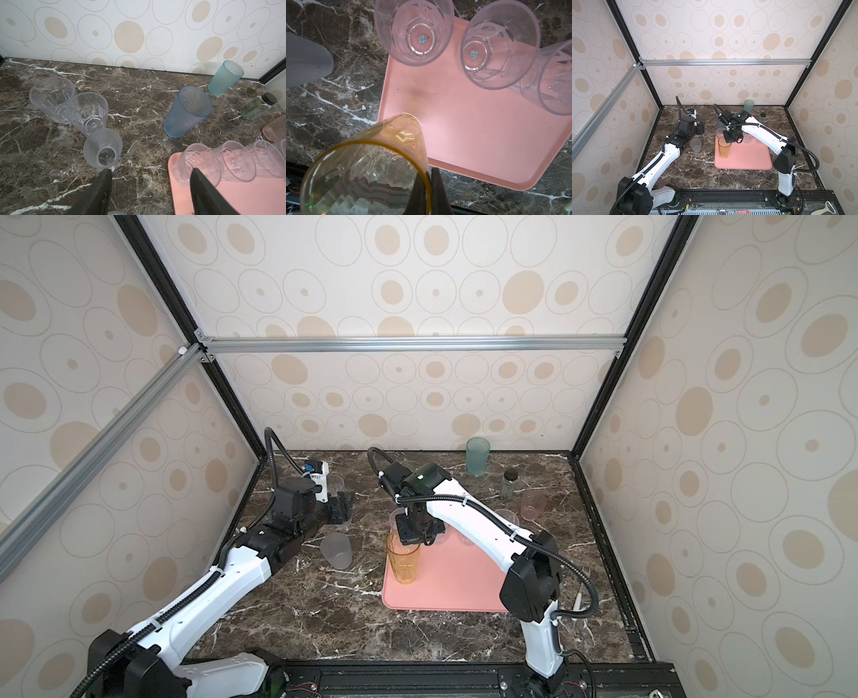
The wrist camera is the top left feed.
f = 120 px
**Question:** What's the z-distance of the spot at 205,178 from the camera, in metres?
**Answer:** 0.078 m

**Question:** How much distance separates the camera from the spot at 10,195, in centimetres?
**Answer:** 25.0 cm

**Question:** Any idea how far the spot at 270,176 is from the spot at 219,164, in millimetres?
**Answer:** 136 mm

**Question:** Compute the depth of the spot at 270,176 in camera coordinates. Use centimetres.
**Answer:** 25.8 cm

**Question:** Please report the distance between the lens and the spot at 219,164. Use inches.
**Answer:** 9.7 in

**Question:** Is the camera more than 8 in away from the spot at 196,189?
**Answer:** no

